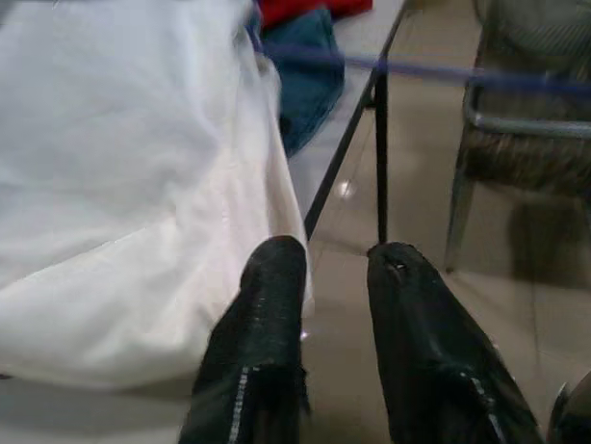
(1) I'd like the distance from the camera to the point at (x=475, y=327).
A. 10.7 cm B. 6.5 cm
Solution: B. 6.5 cm
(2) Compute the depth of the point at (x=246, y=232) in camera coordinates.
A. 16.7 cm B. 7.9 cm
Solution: A. 16.7 cm
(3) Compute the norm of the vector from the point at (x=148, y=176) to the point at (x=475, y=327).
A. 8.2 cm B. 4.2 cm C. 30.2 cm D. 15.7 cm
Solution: D. 15.7 cm
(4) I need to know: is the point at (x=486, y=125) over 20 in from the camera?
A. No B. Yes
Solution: B. Yes
